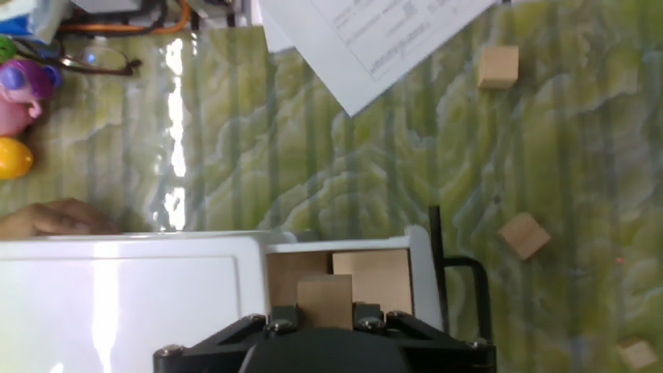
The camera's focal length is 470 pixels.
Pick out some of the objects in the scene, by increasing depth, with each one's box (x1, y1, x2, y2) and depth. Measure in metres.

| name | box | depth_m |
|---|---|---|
| pink toy figure | [0, 59, 62, 136] | 0.499 |
| orange ball | [0, 138, 33, 179] | 0.520 |
| white paper sheet | [261, 9, 294, 53] | 0.529 |
| orange cable | [59, 0, 191, 34] | 0.540 |
| eyeglasses | [15, 40, 142, 76] | 0.550 |

